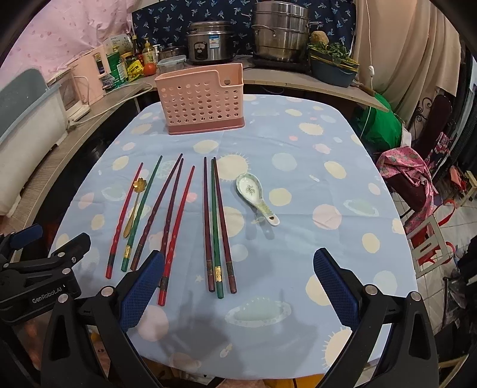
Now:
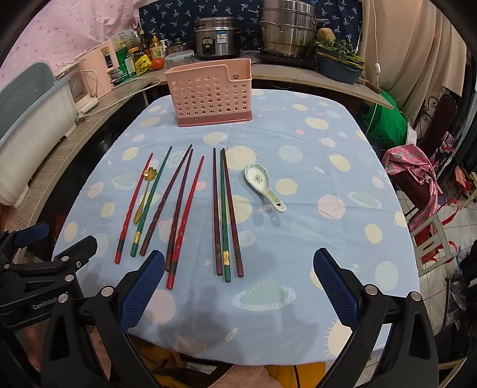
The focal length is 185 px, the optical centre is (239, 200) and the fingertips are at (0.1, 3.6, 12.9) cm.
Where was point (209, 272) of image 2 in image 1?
[201, 288]
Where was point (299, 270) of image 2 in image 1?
[295, 285]
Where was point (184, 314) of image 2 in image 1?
[177, 330]
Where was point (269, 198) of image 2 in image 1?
[262, 211]
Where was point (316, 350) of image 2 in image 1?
[313, 363]
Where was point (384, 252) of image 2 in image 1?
[382, 261]
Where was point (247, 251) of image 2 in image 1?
[240, 266]
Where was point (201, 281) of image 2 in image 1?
[194, 297]
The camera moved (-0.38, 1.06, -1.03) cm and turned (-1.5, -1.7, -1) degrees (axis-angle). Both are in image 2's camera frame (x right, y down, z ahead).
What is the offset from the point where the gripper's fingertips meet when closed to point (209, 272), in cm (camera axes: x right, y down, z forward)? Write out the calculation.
Same point in image 1: (201, 288)
Lens distortion: too large to triangulate
Depth ≈ 21.7 cm
Right of the camera ≈ -3.8 cm
Down from the camera ≈ 9.0 cm
From the fingertips = (right, down, depth) - fingertips = (-3.8, 9.0, 21.7) - (0.1, 3.6, 12.9) = (-3.9, 5.4, 8.8) cm
Between the fingers? no
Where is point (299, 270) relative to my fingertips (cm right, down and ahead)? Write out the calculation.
Same point in image 1: (295, 285)
Lens distortion: too large to triangulate
Depth ≈ 21.2 cm
Right of the camera ≈ 7.5 cm
Down from the camera ≈ 8.8 cm
From the fingertips = (right, down, depth) - fingertips = (7.5, 8.8, 21.2) - (0.1, 3.6, 12.9) = (7.4, 5.2, 8.3) cm
Between the fingers? no
